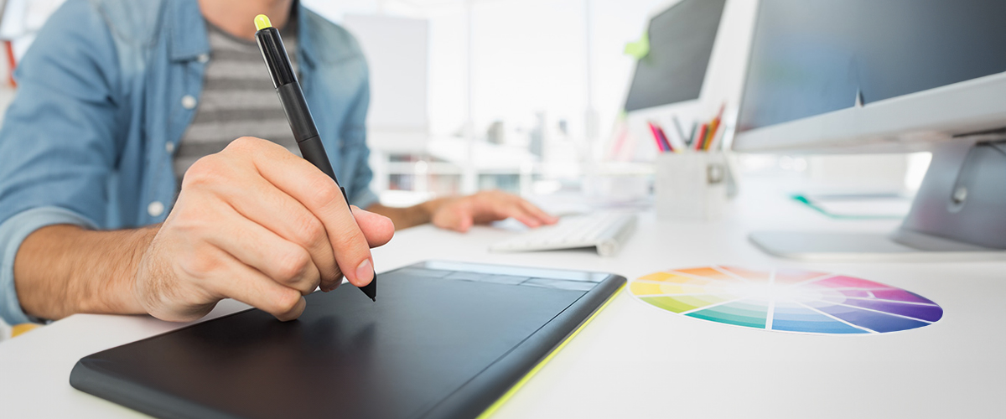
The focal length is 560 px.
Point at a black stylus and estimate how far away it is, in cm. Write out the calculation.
Location: (297, 109)
Opposite edges: (256, 16), (375, 299)
Apparent size = sqrt((375 - 256)^2 + (299 - 16)^2) = 307 px
True size: about 15.5 cm
Depth = focal length * true size / apparent size = 560 * 15.5 / 307 = 28.3 cm
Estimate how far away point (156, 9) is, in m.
0.70
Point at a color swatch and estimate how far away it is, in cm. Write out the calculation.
Location: (785, 299)
Opposite edges: (629, 287), (940, 314)
Apparent size = sqrt((940 - 629)^2 + (314 - 287)^2) = 312 px
True size: about 17.6 cm
Depth = focal length * true size / apparent size = 560 * 17.6 / 312 = 31.6 cm
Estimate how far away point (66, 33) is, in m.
0.60
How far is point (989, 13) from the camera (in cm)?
30.8
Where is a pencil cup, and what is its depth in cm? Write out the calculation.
Location: (690, 186)
Opposite edges: (655, 196), (725, 174)
Apparent size = sqrt((725 - 655)^2 + (196 - 174)^2) = 73 px
True size: about 8.8 cm
Depth = focal length * true size / apparent size = 560 * 8.8 / 73 = 67.5 cm
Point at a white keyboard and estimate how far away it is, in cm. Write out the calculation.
Location: (575, 234)
Opposite edges: (489, 246), (635, 226)
Apparent size = sqrt((635 - 489)^2 + (246 - 226)^2) = 147 px
True size: about 13.0 cm
Depth = focal length * true size / apparent size = 560 * 13.0 / 147 = 49.5 cm
